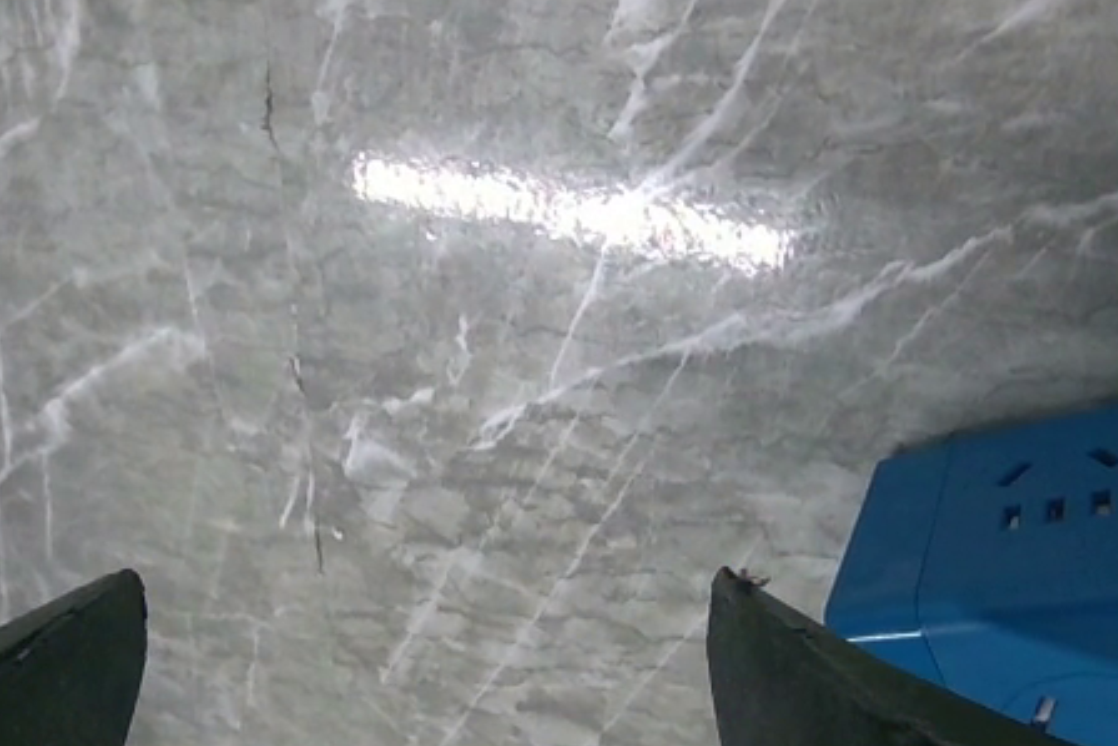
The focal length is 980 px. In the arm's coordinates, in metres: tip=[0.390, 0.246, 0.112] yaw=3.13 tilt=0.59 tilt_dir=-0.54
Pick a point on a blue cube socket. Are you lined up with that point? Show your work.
Blue cube socket: pixel (1039, 567)
Spot straight below the gripper: (653, 350)
Error right in the image ≈ 0.080 m
Error up in the image ≈ 0.006 m (as if seen from straight overhead; perspective puts the point's pixel below the landing spot)
Image right, in the arm's axes = (cos(yaw), sin(yaw)) = (cos(3.13), sin(3.13)) = (-1.000, 0.012)
Image up, in the arm's axes = (-sin(yaw), cos(yaw)) = (-0.012, -1.000)
Move = error right × image right + error up × image up = 0.080 × (-1.000, 0.012) + 0.006 × (-0.012, -1.000) = (-0.080, -0.005) m
Target = tip + move = (0.390, 0.246) + (-0.080, -0.005) = (0.310, 0.241) m
Distance to move = √((-0.080)² + (-0.005)²) = 0.080 m
Lined up (within 0.02 m)? 0.080 ≥ 0.02, so no
